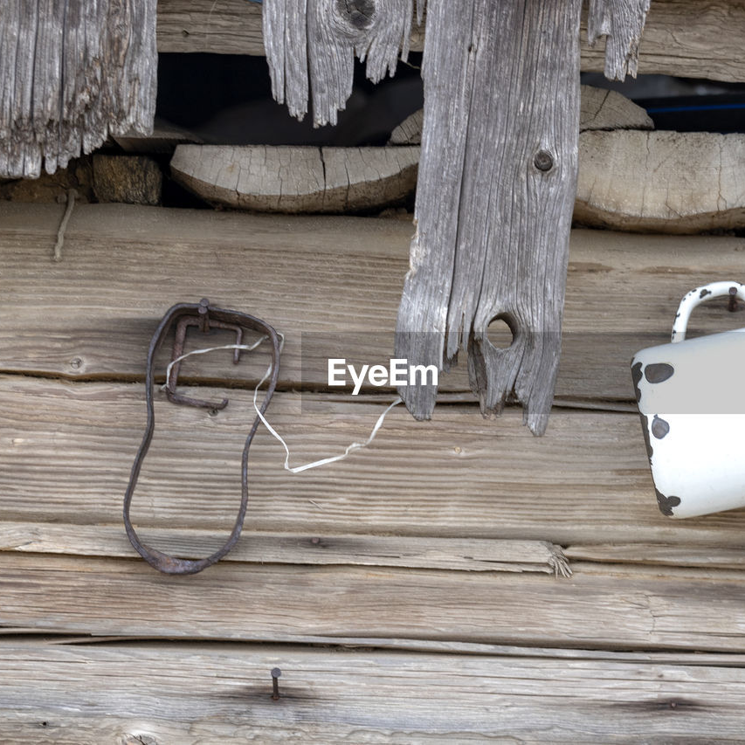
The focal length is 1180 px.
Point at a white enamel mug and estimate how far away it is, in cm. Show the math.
Position in the image: (727, 414)
Edges: (704, 286), (741, 506)
Span in the image = √((741 - 704)² + (506 - 286)²) = 223 px
Real span ≈ 10.5 cm
Depth = focal length · real span / span in the image = 1180 · 10.5 / 223 = 55.6 cm
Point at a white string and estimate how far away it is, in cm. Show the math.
Position in the image: (269, 425)
Edges: (184, 354), (361, 447)
Span in the image = √((361 - 184)² + (447 - 354)²) = 200 px
Real span ≈ 10.4 cm
Depth = focal length · real span / span in the image = 1180 · 10.4 / 200 = 61.4 cm
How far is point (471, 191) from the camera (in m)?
0.512
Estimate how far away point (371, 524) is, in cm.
61.4
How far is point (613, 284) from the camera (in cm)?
63.6
